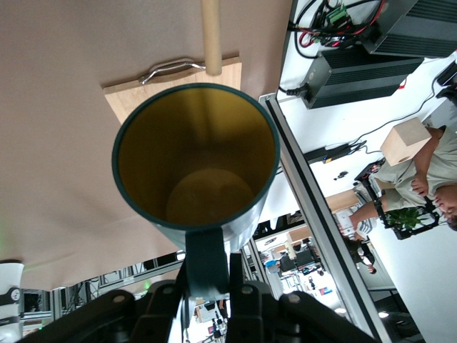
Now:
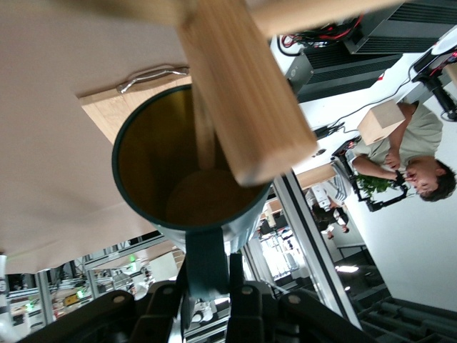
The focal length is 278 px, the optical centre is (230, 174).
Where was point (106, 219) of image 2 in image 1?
[123, 232]
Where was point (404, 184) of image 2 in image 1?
[435, 210]
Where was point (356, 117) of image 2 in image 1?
[379, 136]
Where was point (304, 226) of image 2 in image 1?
[324, 226]
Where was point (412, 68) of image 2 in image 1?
[436, 82]
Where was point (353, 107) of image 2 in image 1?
[374, 123]
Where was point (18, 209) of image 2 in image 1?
[39, 210]
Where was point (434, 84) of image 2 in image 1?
out of view
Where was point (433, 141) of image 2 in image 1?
out of view
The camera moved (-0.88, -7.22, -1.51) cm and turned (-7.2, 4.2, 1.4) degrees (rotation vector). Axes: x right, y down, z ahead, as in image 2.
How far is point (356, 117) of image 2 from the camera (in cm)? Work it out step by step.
Match in image 1: (379, 136)
Lens distortion: small
With the camera's turn undone = (379, 136) rotated by (7.2, -4.2, -1.4) degrees = (356, 98)
Disparity in y = 98 - 117 = -19 px
Pixels from centre = 98 - 174 = -76 px
Depth = (focal length * move down - pixels from centre * move ahead) / disparity = (278 * (-7.22) - (-76) * (-1.51)) / (-19) = (-2007.16 - 114.76) / (-19) = -2121.92 / (-19) = 111.7 cm
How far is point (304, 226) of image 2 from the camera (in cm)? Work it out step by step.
Match in image 1: (324, 226)
Lens distortion: small
With the camera's turn undone = (324, 226) rotated by (7.2, -4.2, -1.4) degrees = (301, 188)
Disparity in y = 188 - 226 = -38 px
Pixels from centre = 188 - 174 = 14 px
Depth = (focal length * move down - pixels from centre * move ahead) / disparity = (278 * (-7.22) - 14 * (-1.51)) / (-38) = (-2007.16 - (-21.14)) / (-38) = -1986.02 / (-38) = 52.3 cm
